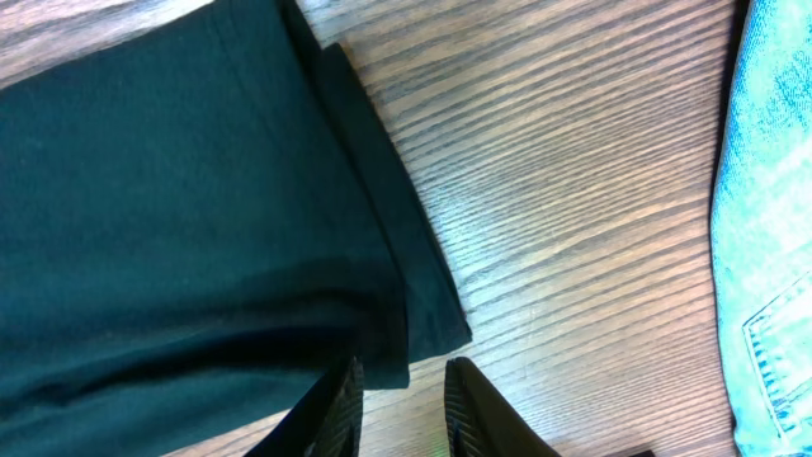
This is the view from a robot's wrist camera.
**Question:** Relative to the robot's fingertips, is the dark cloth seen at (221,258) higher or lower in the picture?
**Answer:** The dark cloth seen at (221,258) is higher in the picture.

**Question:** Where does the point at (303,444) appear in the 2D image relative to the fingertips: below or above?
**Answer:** The point at (303,444) appears below the fingertips in the 2D image.

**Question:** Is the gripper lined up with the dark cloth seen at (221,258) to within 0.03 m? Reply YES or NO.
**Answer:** NO

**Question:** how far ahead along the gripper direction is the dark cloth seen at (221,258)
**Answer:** Around 7.7 cm to go.

